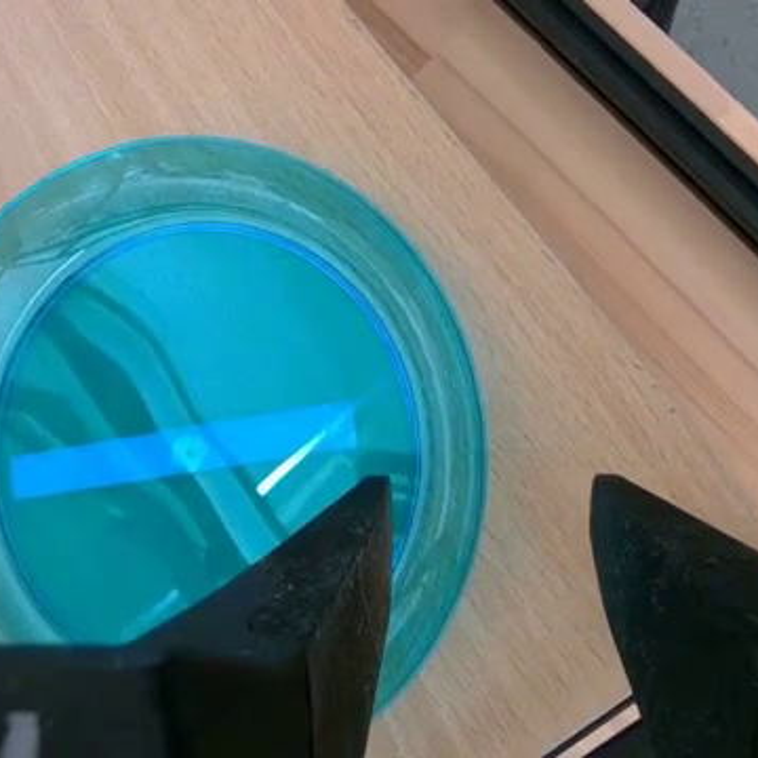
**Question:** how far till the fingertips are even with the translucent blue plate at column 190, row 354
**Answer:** 0.075 m

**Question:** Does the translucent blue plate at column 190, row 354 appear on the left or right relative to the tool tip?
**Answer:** Left

